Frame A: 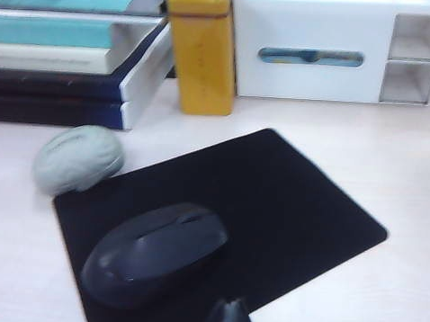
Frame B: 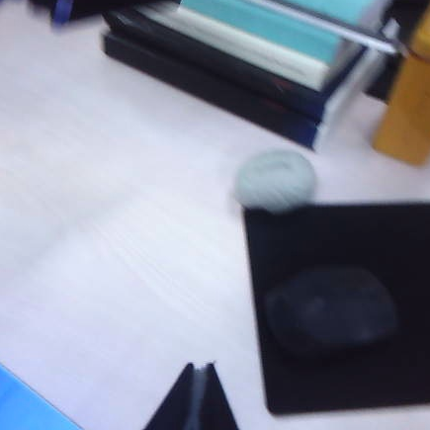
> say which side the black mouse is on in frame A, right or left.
left
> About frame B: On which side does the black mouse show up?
right
